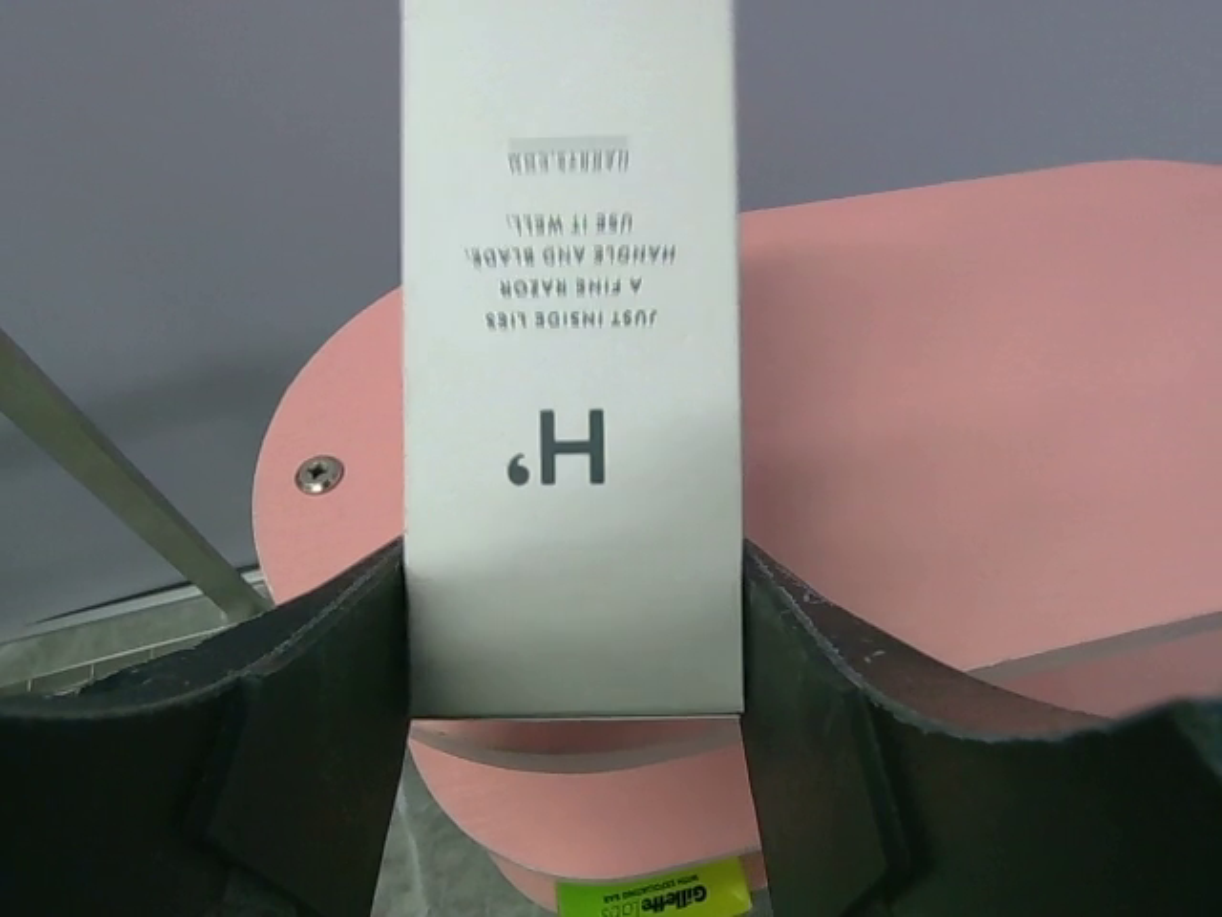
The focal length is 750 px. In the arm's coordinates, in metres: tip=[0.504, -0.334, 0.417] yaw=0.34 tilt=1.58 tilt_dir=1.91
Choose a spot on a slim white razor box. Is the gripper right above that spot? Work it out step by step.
Slim white razor box: pixel (575, 444)
Spot straight below the gripper: (578, 552)
Error right in the picture ≈ -0.001 m
Error up in the picture ≈ 0.001 m
Picture right, in the arm's axes = (cos(yaw), sin(yaw)) = (cos(0.34), sin(0.34)) = (0.943, 0.333)
Picture up, in the arm's axes = (-sin(yaw), cos(yaw)) = (-0.333, 0.943)
Move = error right × picture right + error up × picture up = -0.001 × (0.943, 0.333) + 0.001 × (-0.333, 0.943) = (-0.001, 0.001) m
Goal = tip + move = (0.504, -0.334) + (-0.001, 0.001) = (0.503, -0.333) m
Length of the move = √((-0.001)² + 0.001²) = 0.001 m
Lined up (within 0.02 m)? 0.001 < 0.02, so yes
